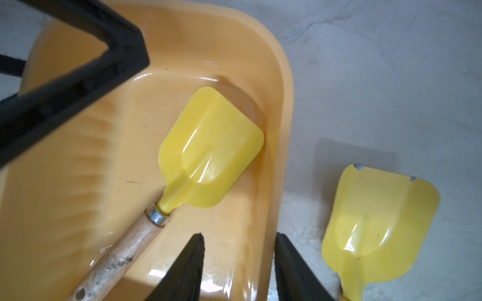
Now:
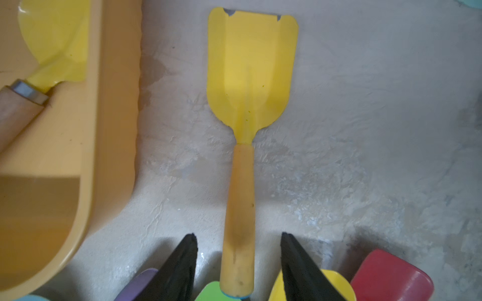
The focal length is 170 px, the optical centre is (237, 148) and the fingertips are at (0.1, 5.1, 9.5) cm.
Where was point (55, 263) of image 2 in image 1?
out of view
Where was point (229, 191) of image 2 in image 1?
out of view
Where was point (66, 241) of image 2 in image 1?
out of view
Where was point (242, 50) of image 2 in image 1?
[363, 199]
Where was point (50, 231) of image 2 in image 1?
out of view
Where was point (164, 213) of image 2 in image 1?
out of view
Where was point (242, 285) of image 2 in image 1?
out of view
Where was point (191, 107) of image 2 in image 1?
[295, 240]
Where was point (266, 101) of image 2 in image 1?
[378, 250]
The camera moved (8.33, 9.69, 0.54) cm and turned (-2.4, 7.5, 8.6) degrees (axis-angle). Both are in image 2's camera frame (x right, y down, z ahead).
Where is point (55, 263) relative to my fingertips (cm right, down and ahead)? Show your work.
Match in image 1: out of view, so can't triangulate
Estimated depth ≈ 8.4 cm
Right of the camera ≈ -9.1 cm
Down from the camera ≈ 5.3 cm
Offset = (right, down, depth) − fingertips = (-9.1, 5.3, 8.4) − (0.1, 5.1, 9.5) = (-9.2, 0.2, -1.1) cm
Between the fingers? no
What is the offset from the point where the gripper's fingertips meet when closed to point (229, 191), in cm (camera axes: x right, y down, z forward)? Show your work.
Match in image 1: out of view, so can't triangulate
Estimated depth ≈ 13.5 cm
Right of the camera ≈ -0.6 cm
Down from the camera ≈ 3.2 cm
Offset = (right, down, depth) − fingertips = (-0.6, 3.2, 13.5) − (0.1, 5.1, 9.5) = (-0.7, -1.9, 4.0) cm
Between the fingers? no
